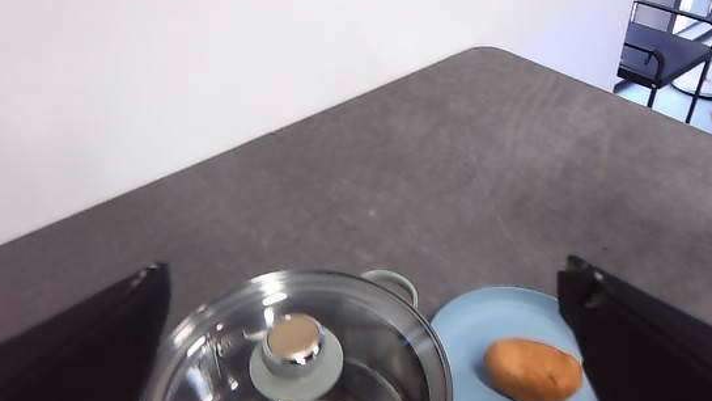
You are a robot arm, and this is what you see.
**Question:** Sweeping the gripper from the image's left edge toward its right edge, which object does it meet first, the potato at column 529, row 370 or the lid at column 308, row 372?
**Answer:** The lid.

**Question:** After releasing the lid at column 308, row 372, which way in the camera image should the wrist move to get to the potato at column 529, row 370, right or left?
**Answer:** Right.

